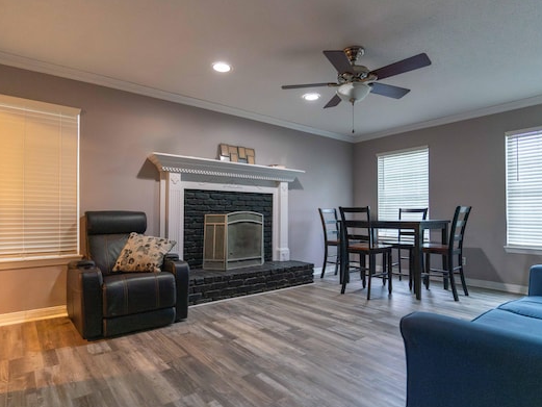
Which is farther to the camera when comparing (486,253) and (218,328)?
(486,253)

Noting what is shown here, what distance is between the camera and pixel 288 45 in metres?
2.82

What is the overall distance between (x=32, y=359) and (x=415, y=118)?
523 cm

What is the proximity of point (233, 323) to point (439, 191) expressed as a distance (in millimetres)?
3722

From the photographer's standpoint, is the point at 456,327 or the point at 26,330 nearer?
the point at 456,327

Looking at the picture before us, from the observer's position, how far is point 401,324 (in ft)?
4.08

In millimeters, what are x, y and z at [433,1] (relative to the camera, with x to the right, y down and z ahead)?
(1100, -1366, 2259)

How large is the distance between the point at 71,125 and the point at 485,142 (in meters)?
5.08

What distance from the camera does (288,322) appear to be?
306cm

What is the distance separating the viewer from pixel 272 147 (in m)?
5.06

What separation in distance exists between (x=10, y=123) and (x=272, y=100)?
8.90ft

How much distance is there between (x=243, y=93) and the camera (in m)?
3.94

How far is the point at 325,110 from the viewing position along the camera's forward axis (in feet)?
15.1

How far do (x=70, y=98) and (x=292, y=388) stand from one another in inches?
133

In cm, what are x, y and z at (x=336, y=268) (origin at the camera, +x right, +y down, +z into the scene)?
(101, 99, 513)

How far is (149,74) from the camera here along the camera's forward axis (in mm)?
3434

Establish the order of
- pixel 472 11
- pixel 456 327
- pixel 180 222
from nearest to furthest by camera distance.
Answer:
pixel 456 327 < pixel 472 11 < pixel 180 222

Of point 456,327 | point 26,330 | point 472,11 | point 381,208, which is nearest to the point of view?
point 456,327

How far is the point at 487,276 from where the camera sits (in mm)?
4476

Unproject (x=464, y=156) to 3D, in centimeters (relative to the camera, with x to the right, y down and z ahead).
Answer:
(275, -66, 474)

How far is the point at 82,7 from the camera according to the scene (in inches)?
91.9

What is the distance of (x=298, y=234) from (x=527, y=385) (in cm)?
441

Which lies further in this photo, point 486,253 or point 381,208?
point 381,208
